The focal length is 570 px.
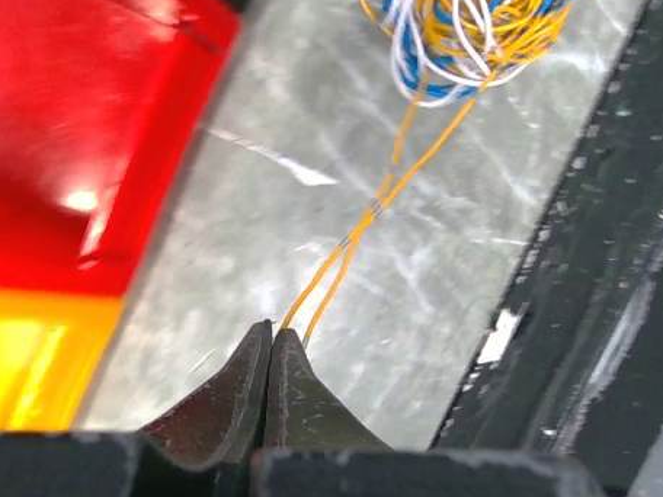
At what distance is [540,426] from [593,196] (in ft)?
0.41

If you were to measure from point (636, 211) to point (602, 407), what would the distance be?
0.345ft

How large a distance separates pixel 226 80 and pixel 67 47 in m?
0.07

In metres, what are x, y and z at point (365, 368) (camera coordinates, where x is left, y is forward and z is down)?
(-0.017, 0.285, 0.060)

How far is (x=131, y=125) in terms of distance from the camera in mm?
205

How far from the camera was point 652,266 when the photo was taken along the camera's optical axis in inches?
11.77

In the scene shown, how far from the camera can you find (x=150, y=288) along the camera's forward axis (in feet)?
0.85

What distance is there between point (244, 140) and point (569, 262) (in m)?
0.17

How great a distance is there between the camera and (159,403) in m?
0.27

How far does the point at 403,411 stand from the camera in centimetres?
29.3

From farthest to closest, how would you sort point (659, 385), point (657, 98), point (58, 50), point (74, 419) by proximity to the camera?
point (659, 385), point (657, 98), point (74, 419), point (58, 50)

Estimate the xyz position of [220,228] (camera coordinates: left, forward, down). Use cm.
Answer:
(5.1, 26.1, -0.9)

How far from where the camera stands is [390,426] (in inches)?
11.55

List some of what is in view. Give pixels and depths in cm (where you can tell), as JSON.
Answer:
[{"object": "black rail", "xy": [650, 237], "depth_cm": 29.9}, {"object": "thin orange strand", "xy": [374, 201]}, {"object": "cables", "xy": [476, 0]}]

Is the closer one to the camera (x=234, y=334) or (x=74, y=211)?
(x=74, y=211)

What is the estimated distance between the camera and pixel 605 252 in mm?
297

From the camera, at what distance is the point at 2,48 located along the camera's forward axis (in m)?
0.23

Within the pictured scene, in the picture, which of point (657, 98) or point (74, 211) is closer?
point (74, 211)
